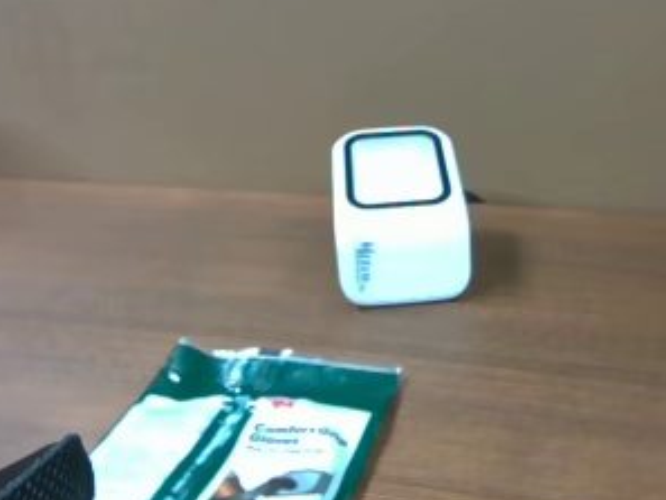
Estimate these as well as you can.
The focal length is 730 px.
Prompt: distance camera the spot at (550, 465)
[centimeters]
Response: 34.7 centimeters.

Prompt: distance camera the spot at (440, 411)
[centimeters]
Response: 39.3 centimeters.

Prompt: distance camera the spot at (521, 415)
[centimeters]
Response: 38.3 centimeters.

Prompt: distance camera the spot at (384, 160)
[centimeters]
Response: 52.1 centimeters.

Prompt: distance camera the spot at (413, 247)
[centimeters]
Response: 47.6 centimeters.

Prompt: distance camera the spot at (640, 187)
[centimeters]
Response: 58.1 centimeters.

